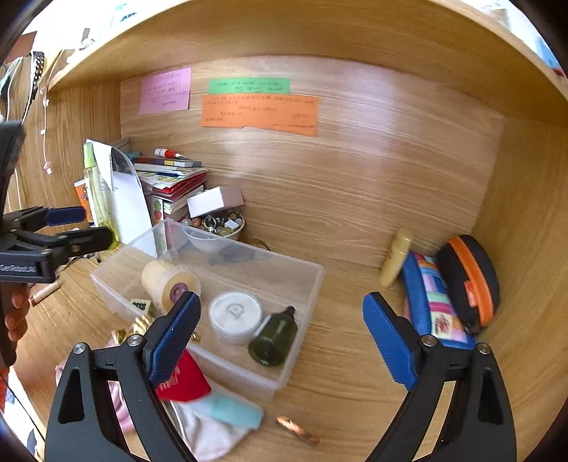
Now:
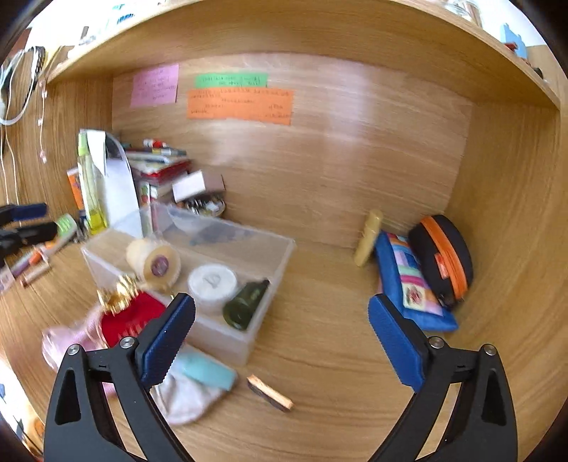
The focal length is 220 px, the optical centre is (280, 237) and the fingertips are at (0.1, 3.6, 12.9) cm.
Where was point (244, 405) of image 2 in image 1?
[270, 440]
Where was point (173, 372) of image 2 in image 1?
[198, 412]
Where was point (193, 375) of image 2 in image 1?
[220, 417]
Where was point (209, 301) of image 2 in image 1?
[233, 335]
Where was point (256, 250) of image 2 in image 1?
[281, 275]
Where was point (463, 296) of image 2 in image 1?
[488, 322]
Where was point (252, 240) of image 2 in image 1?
[276, 264]
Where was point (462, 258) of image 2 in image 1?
[489, 282]
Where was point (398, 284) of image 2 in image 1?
[426, 312]
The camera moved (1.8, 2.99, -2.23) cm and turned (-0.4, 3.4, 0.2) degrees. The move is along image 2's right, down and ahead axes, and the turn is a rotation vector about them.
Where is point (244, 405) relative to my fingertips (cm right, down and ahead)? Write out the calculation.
Same point in image 1: (270, 440)
Lens distortion: too large to triangulate
Depth ≈ 16.6 cm
Right of the camera ≈ -3.5 cm
Down from the camera ≈ 16.4 cm
Offset = (right, down, depth) − fingertips = (-3.5, 16.4, 16.6) − (0.1, 3.6, 12.9) = (-3.6, 12.8, 3.7) cm
Between the fingers? no
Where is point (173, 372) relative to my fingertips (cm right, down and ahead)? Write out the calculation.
Same point in image 1: (198, 412)
Lens distortion: too large to triangulate
Depth ≈ 15.3 cm
Right of the camera ≈ -9.6 cm
Down from the camera ≈ 12.1 cm
Offset = (right, down, depth) − fingertips = (-9.6, 12.1, 15.3) − (0.1, 3.6, 12.9) = (-9.7, 8.5, 2.4) cm
Between the fingers? no
